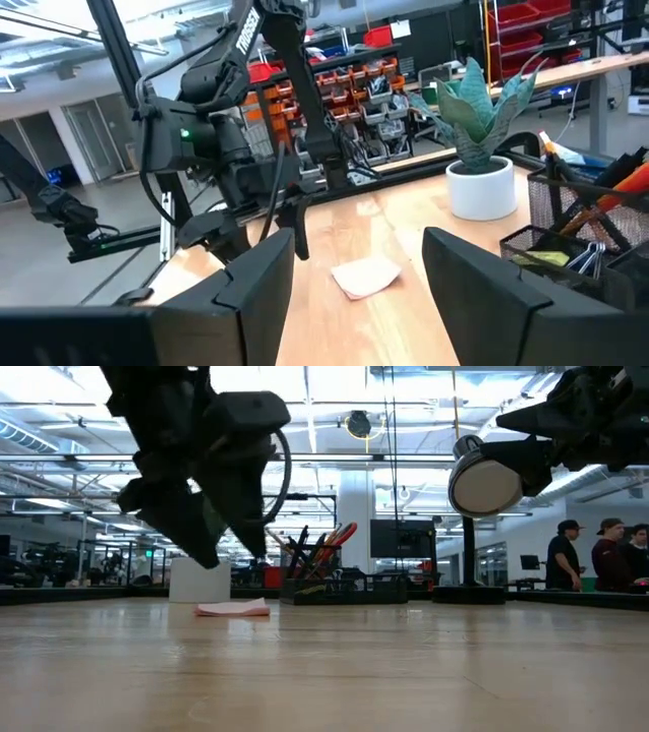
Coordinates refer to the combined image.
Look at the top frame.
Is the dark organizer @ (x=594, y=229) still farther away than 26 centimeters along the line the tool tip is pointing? No
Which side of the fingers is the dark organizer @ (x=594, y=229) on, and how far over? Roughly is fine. Right: 26 centimeters
